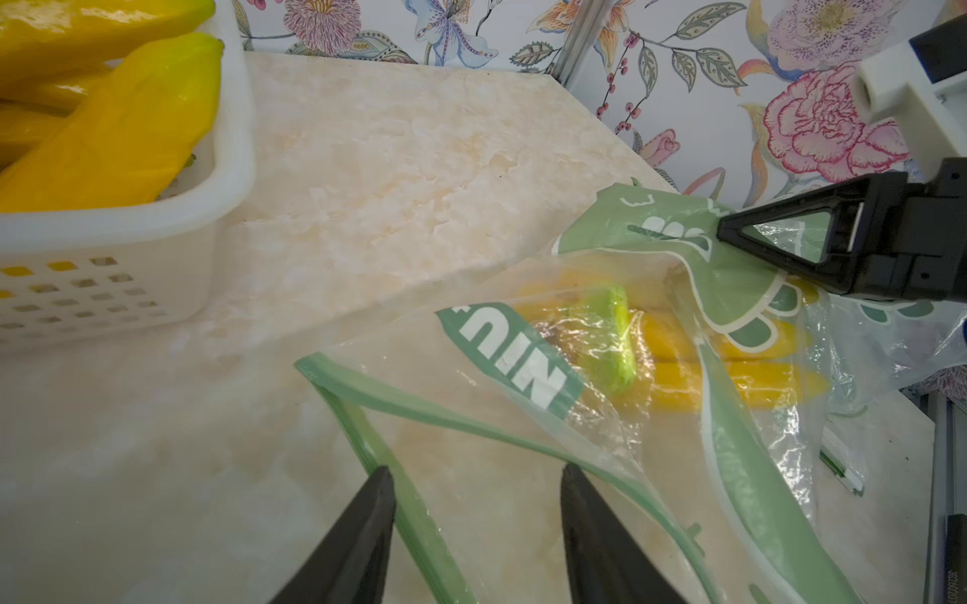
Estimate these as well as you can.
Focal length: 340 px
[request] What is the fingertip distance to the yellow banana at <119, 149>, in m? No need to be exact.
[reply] roughly 0.17 m
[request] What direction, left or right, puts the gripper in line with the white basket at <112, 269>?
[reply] Left!
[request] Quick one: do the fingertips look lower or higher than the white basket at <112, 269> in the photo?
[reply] In the photo, the fingertips appear lower than the white basket at <112, 269>.
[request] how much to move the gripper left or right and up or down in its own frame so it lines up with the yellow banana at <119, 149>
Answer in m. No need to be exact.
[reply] Move 0.13 m left and 0.08 m up.
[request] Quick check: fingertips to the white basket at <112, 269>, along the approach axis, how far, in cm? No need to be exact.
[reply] About 6 cm along the axis.
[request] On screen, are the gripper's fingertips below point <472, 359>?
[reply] Yes.
